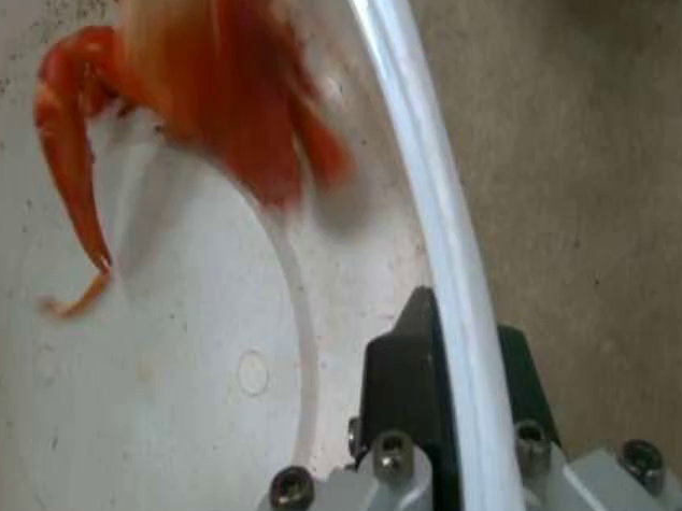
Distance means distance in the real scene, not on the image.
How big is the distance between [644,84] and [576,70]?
85 mm

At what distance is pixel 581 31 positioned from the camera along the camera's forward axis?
666 millimetres

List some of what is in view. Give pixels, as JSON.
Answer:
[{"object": "white container", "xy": [200, 373]}]

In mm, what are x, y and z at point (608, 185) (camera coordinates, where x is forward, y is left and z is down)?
(659, -350, -68)

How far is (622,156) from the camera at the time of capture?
64.9cm

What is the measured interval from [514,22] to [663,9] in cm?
18.2

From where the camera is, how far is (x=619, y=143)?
651 millimetres

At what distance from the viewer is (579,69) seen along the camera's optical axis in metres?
0.669

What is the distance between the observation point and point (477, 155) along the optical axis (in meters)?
0.740

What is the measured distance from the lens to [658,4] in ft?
2.035

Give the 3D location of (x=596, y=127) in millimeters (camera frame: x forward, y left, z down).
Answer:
(663, -335, -125)

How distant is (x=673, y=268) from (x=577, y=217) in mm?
127

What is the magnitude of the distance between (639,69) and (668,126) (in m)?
0.065

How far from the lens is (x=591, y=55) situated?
66.2cm

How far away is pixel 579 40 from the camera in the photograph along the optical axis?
2.190 feet
